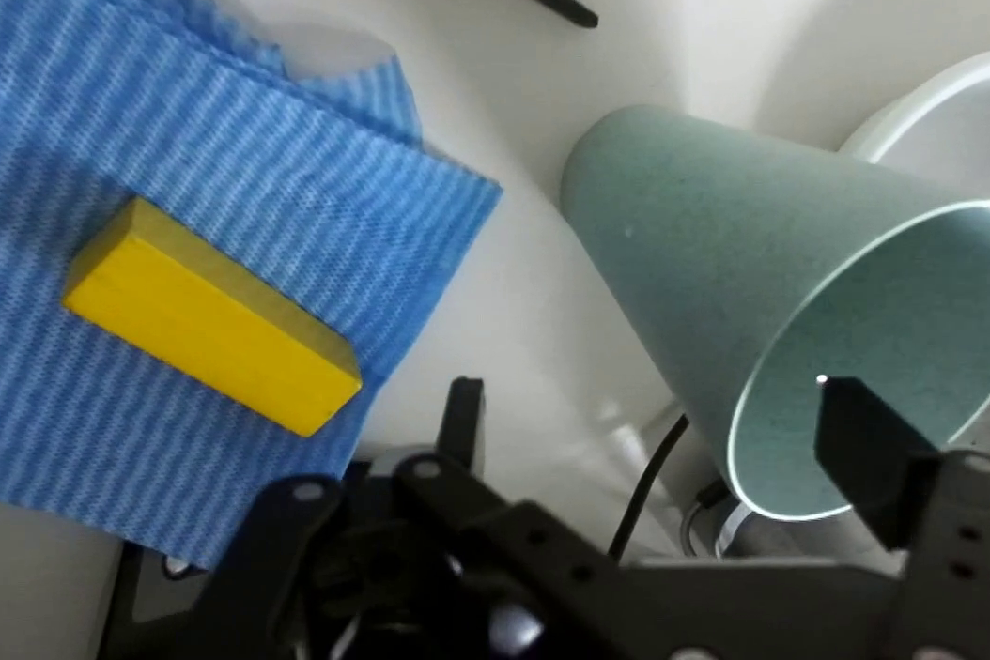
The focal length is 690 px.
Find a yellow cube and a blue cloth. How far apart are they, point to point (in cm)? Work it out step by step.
Yellow cube: pixel (211, 328), depth ≈ 19.4 cm
Blue cloth: pixel (23, 389), depth ≈ 20.7 cm
Difference in the image plane ≈ 6.5 cm
Depth difference = 20.7 − 19.4 = 1.3 cm
Total distance = √(difference in the image plane² + depth difference²) = √(6.5² + 1.3²) = 6.6 cm
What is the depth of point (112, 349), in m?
0.213
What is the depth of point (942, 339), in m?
0.183
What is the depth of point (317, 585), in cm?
9.7
